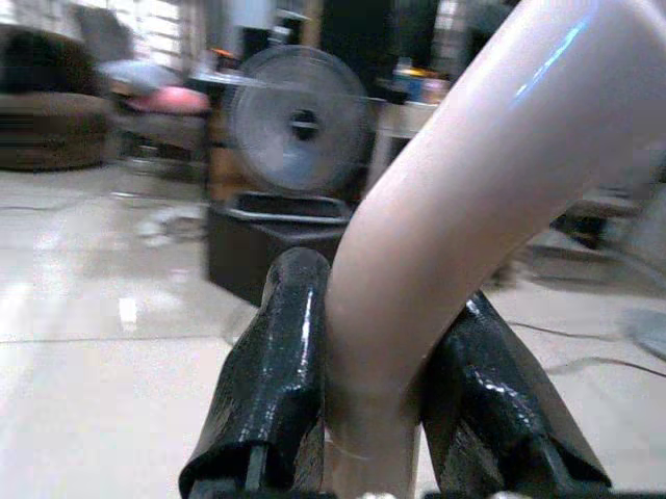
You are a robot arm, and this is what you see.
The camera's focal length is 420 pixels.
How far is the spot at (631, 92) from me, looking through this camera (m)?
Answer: The spot at (631, 92) sits about 0.082 m away.
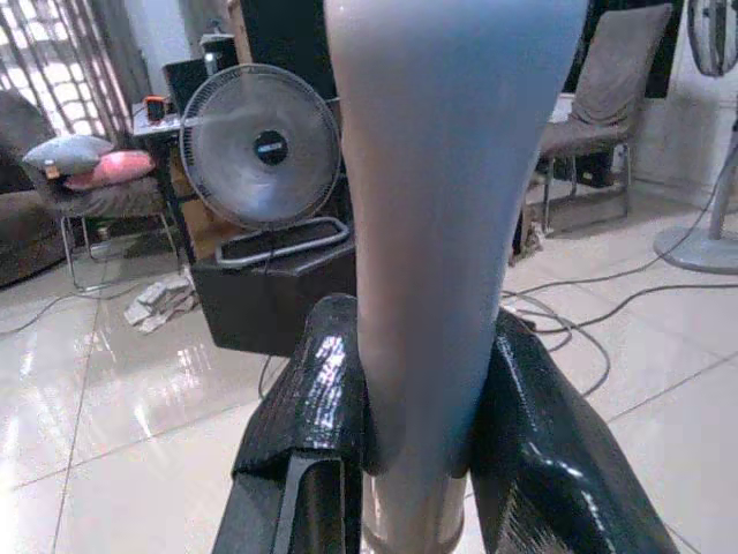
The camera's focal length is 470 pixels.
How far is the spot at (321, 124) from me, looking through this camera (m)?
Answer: The spot at (321, 124) sits about 1.229 m away.
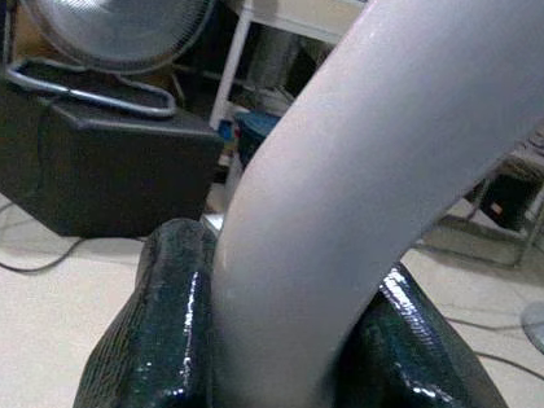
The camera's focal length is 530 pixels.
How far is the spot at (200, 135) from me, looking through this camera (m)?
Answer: The spot at (200, 135) sits about 1.153 m away.
